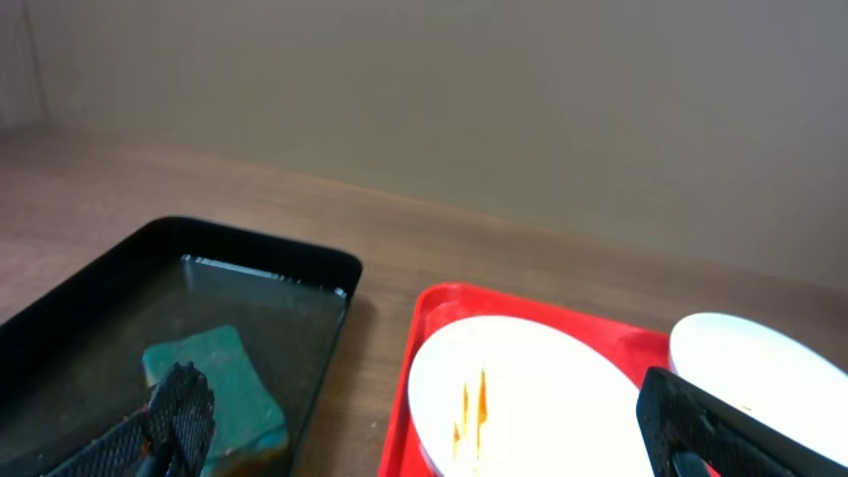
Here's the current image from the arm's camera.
If the robot turned its wrist camera as little as possible so that the green sponge located at (252, 432) ended up dead centre, would it turn left or right?
1) right
2) left

2)

From the camera's view, to sweep the green sponge located at (252, 432) away from the gripper, do you sweep to the left?
1) no
2) yes

2)

